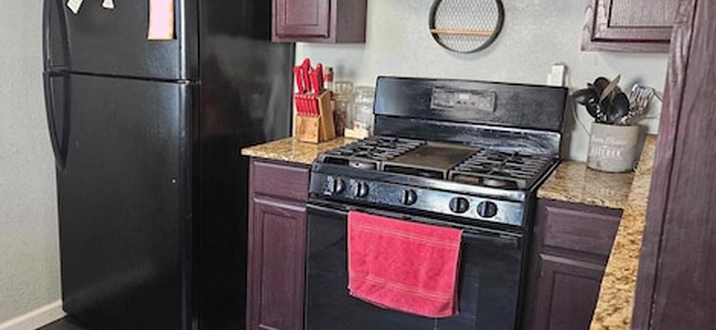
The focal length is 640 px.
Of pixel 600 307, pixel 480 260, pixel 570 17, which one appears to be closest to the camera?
pixel 600 307

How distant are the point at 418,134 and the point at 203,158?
2.90 feet

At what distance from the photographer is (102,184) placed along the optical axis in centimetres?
262

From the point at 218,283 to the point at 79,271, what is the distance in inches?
26.0

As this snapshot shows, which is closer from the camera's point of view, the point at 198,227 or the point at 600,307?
the point at 600,307

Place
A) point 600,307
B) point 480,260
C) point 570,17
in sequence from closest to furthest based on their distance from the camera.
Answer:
point 600,307 < point 480,260 < point 570,17

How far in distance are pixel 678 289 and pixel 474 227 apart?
1121 mm

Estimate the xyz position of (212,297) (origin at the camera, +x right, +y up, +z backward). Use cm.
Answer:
(-61, -55, -266)

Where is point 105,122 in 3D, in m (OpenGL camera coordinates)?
(-1.02, 0.17, -2.55)

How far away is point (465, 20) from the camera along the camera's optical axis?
103 inches

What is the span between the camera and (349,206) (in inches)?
87.0

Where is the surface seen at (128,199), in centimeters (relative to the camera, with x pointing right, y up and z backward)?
(-93, -14, -257)

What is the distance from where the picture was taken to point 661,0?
206 cm

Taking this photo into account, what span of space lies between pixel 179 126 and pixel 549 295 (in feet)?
4.67

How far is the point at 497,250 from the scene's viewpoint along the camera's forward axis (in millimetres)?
2016

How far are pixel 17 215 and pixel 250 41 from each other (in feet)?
4.14

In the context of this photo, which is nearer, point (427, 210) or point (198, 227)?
point (427, 210)

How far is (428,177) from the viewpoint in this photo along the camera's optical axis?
6.83 ft

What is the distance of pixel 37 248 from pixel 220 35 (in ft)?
4.29

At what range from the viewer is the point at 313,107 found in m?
2.66

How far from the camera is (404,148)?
2.48 m

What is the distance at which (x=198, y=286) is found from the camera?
8.44ft

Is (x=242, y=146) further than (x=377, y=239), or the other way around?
(x=242, y=146)
